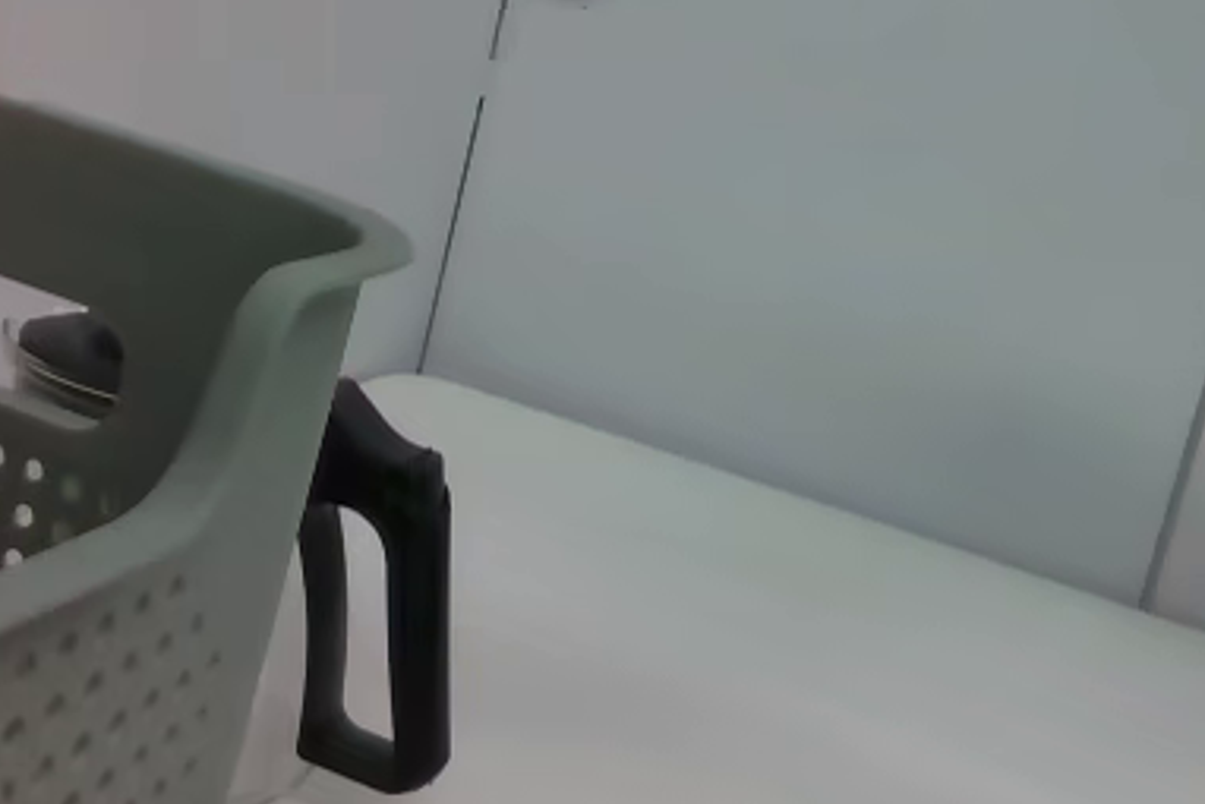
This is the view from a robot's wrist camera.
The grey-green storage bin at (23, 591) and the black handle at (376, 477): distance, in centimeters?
24.2 cm.
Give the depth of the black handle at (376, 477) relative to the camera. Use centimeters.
50.1 cm.
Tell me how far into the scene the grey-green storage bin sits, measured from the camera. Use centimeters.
25.9 cm.
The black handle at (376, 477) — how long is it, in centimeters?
10.4 cm.
